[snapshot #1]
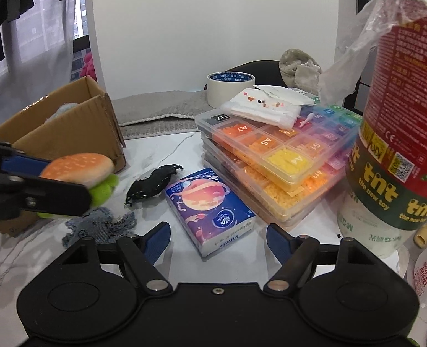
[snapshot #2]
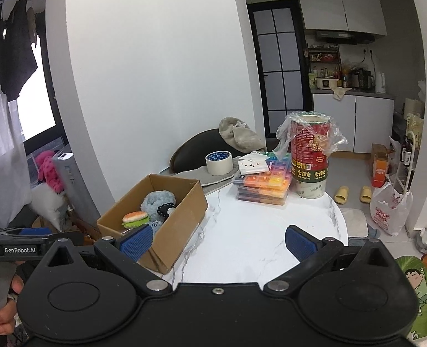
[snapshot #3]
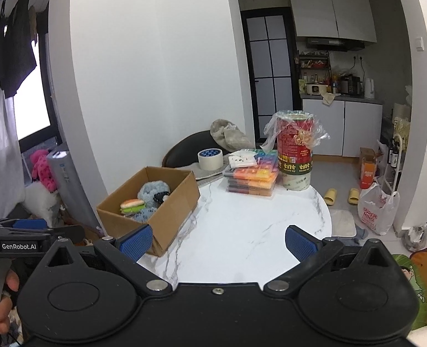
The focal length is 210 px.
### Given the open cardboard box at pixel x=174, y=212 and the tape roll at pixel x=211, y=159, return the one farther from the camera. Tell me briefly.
the tape roll

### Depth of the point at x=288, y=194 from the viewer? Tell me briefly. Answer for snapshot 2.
Approximately 52.2 cm.

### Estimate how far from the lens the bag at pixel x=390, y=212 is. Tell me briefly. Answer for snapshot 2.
Close to 94.6 cm.

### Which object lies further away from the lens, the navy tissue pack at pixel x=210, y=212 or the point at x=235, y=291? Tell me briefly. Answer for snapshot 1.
Probably the navy tissue pack at pixel x=210, y=212.

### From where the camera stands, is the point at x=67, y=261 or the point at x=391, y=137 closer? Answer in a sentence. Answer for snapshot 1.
The closer one is the point at x=67, y=261.

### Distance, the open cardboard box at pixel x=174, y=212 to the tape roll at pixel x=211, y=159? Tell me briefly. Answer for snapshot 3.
Looks like 30.3 cm.

